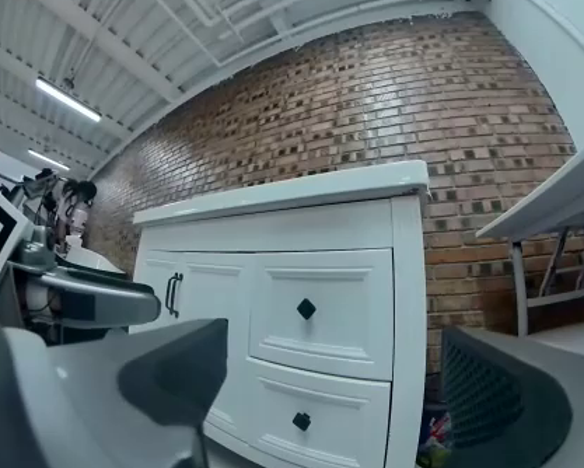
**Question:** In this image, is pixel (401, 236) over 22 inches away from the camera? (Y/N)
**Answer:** N

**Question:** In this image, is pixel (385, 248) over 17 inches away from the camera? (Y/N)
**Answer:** N

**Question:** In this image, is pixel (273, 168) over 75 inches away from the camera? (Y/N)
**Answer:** N

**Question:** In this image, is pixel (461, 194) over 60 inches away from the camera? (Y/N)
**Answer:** N

